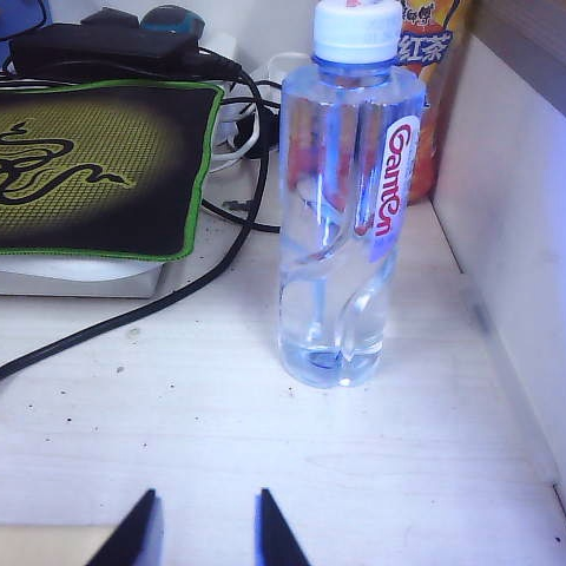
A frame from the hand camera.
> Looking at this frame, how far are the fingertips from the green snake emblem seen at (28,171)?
30 centimeters
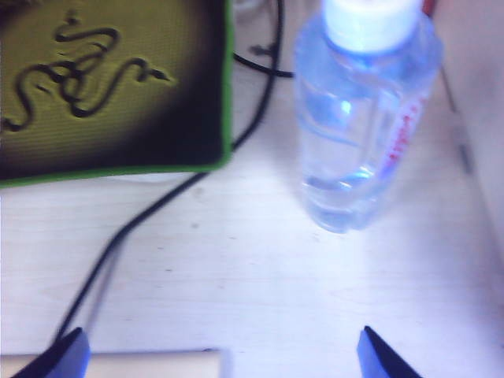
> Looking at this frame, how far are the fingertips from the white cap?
10 centimeters
